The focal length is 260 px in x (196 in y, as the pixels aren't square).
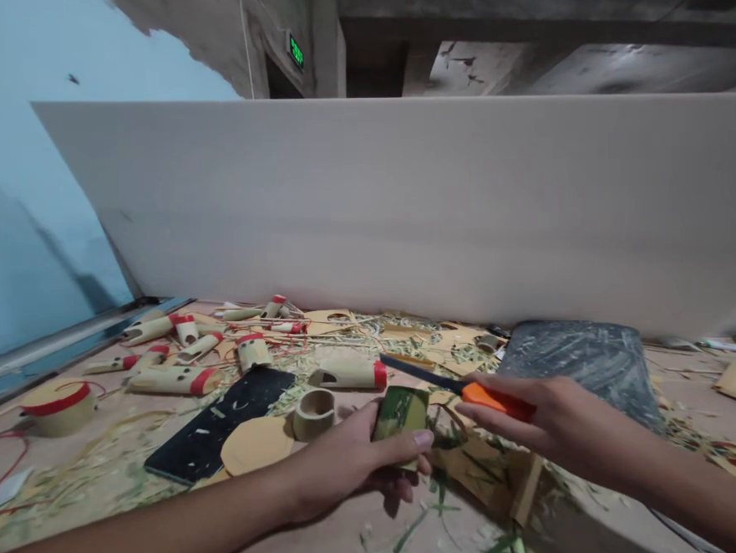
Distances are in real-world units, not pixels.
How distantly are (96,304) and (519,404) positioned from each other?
3.337ft

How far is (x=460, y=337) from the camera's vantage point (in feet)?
1.548

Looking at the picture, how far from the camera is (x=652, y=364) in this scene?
1.439 ft

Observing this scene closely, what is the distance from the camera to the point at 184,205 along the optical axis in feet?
1.878

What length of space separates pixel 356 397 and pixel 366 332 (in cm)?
16.7

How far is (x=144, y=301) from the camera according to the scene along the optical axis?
661 mm

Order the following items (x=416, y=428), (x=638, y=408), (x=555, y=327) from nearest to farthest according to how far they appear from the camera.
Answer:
(x=416, y=428) → (x=638, y=408) → (x=555, y=327)

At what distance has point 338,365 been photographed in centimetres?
36.1

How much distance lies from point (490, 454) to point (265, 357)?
1.070 feet

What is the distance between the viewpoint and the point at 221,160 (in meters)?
0.573

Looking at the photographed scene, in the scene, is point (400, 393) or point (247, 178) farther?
point (247, 178)

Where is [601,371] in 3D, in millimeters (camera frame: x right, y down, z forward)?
(325, 175, 350)

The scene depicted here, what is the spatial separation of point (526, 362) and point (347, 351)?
11.46 inches

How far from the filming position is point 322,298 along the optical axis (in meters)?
0.661

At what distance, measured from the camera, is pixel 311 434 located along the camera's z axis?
28.2 centimetres

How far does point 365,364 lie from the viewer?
358 mm

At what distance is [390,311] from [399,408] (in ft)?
1.057

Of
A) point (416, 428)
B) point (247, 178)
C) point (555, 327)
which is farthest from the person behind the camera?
point (247, 178)

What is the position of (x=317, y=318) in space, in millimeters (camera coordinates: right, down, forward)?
(-101, 114, 535)

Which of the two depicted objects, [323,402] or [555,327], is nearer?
[323,402]

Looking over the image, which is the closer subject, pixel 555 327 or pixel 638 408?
pixel 638 408

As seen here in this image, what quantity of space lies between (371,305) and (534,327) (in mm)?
350

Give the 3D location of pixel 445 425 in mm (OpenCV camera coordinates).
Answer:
(94, 236, 312)
